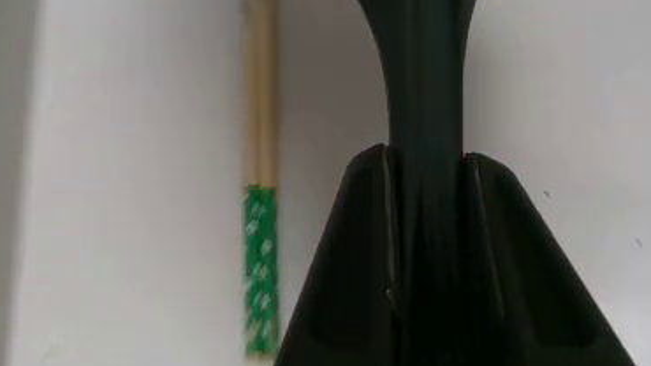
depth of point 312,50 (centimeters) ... 25.9
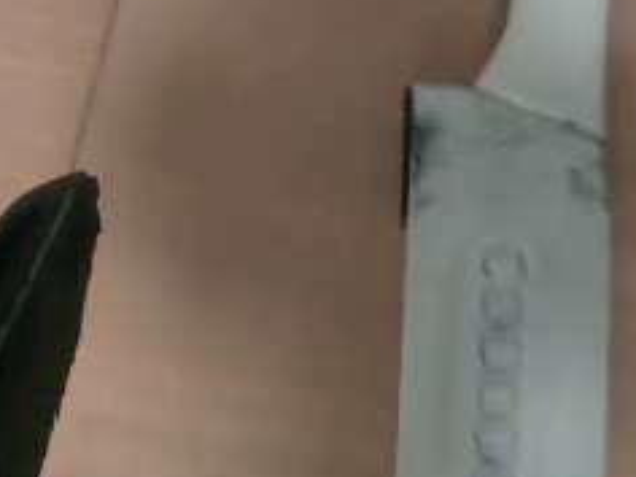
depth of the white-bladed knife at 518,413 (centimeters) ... 18.1
